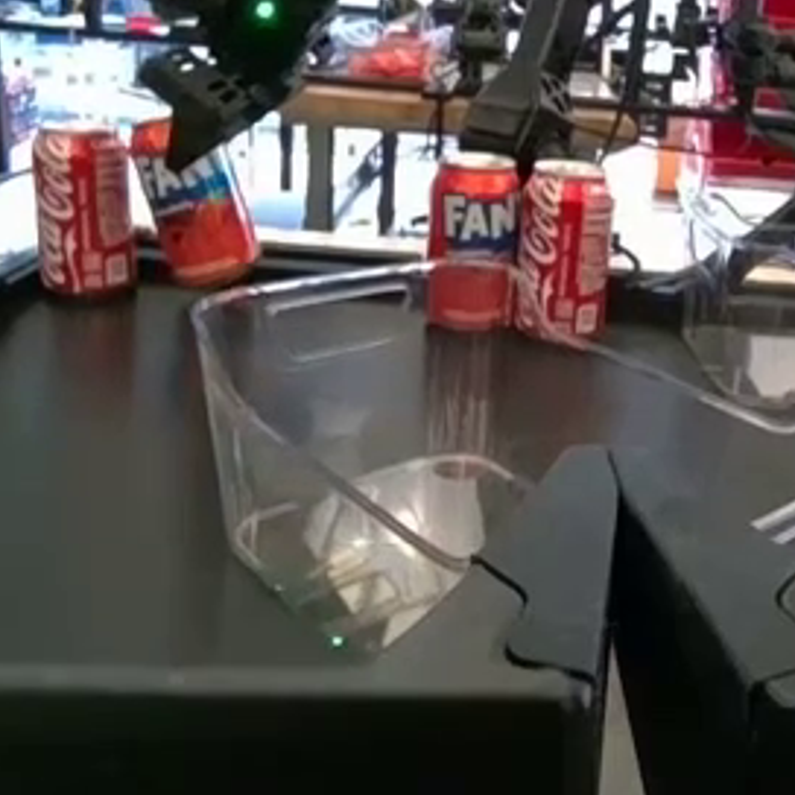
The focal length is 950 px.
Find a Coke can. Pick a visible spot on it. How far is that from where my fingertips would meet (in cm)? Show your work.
Where the fingertips would meet: at (609, 498), depth ≈ 11.0 cm
Coke can: at (565, 223), depth ≈ 66.8 cm
Forward = object depth − fingertip depth = 66.8 − 11.0 = 55.8 cm
Right of the fingertips ≈ 2.1 cm
Down from the fingertips ≈ -9.6 cm
Distance = √(forward² + right² + down²) = √(55.8² + 2.1² + (-9.6)²) = 56.7 cm
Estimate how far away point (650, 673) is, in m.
0.084
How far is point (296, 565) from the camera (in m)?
0.396
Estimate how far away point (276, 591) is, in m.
0.395
